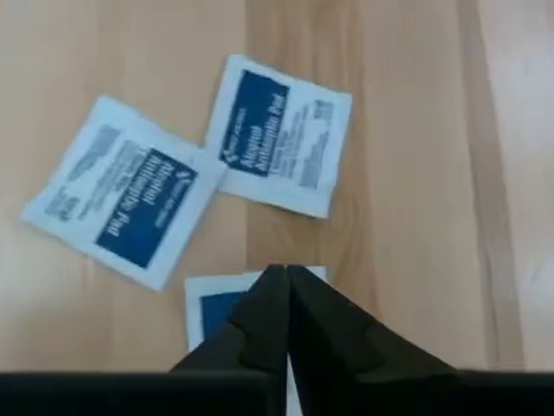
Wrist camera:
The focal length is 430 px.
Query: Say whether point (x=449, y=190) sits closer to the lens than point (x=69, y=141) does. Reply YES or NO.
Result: NO
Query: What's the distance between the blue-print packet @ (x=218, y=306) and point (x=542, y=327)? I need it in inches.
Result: 4.9 in
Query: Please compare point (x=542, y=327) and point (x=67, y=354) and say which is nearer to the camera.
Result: point (x=67, y=354)
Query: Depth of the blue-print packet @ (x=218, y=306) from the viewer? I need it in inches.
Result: 5.5 in
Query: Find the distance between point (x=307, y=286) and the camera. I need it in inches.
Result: 3.6 in
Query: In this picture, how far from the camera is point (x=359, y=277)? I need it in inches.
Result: 6.1 in
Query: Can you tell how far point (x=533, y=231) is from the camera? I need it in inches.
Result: 6.9 in
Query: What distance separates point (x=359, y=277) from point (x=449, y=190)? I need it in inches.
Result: 2.0 in
